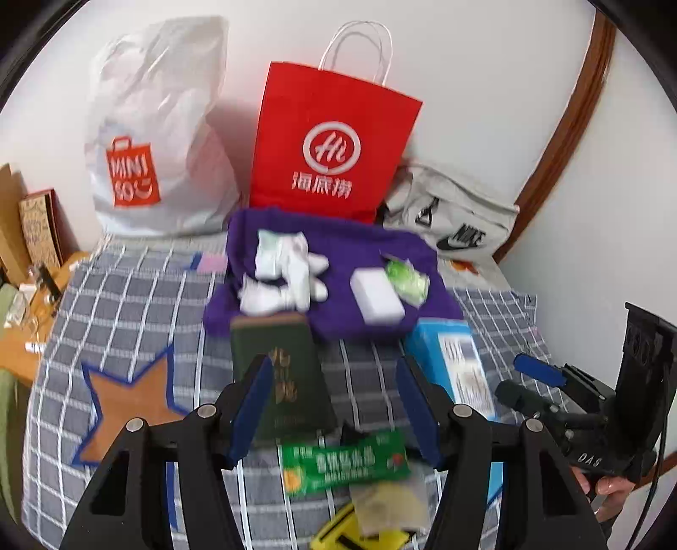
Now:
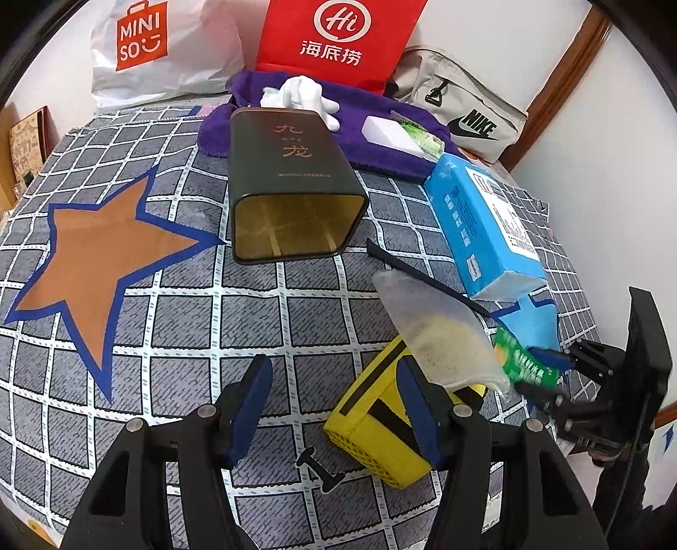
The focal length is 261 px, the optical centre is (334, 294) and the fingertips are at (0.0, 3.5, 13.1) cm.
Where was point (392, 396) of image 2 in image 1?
[352, 530]
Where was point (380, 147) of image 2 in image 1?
[363, 322]
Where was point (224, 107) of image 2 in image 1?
[222, 290]
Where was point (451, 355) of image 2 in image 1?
[392, 511]
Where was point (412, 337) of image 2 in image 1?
[368, 499]
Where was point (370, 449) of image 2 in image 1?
out of view
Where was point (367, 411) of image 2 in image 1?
[336, 539]
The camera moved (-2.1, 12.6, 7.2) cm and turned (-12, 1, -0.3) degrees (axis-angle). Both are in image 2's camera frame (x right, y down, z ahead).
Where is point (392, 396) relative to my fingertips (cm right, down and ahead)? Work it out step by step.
Same point in image 1: (352, 530)
Lens distortion: too large to triangulate
Depth by eye ≈ 13.8 cm
Right of the camera ≈ 3.3 cm
Down from the camera ≈ 5.8 cm
Offset = (right, down, depth) - fingertips = (3.3, 5.8, 13.8) - (0.0, 3.5, 13.1) = (3.3, 2.3, 0.7) cm
Between the fingers? no
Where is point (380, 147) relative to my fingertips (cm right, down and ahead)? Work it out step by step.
Same point in image 1: (363, 322)
Lens distortion: too large to triangulate
Depth by eye ≈ 23.7 cm
Right of the camera ≈ 4.7 cm
Down from the camera ≈ -15.3 cm
Offset = (right, down, depth) - fingertips = (4.7, -15.3, 23.7) - (0.0, 3.5, 13.1) = (4.7, -18.8, 10.6) cm
Between the fingers? no
